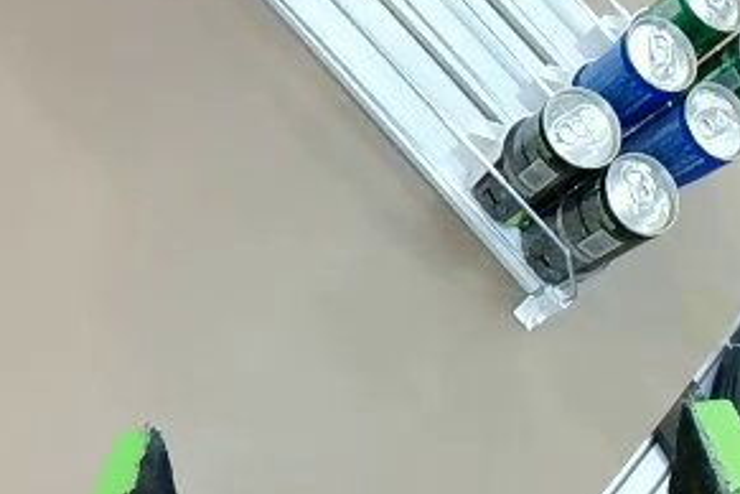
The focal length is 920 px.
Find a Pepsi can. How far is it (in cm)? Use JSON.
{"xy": [703, 131], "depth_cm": 53.9}
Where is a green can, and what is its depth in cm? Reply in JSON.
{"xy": [703, 3], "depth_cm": 57.5}
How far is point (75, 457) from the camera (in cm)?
50.6
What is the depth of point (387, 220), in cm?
61.5
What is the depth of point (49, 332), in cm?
52.7
